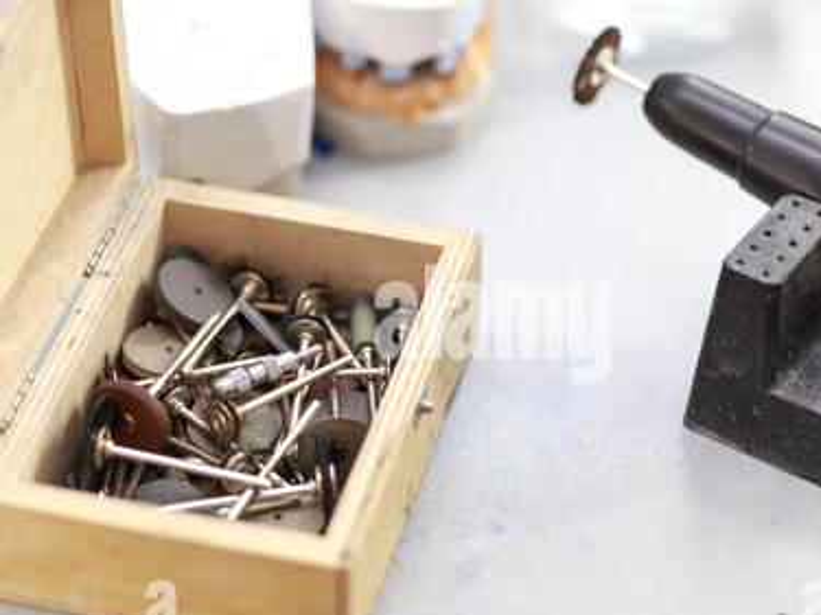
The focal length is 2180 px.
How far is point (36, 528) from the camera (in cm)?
36.6
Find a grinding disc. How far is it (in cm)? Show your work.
Pixel: (195, 296)
Opposite edges: (160, 265), (241, 340)
Apparent span = sqrt((241 - 160)^2 + (340 - 265)^2) = 110 px
Actual span: about 2.1 cm
Distance from the camera = focal length * actual span / apparent span = 2180 * 2.1 / 110 = 41.6 cm
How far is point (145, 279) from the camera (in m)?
0.418
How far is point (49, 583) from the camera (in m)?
0.376
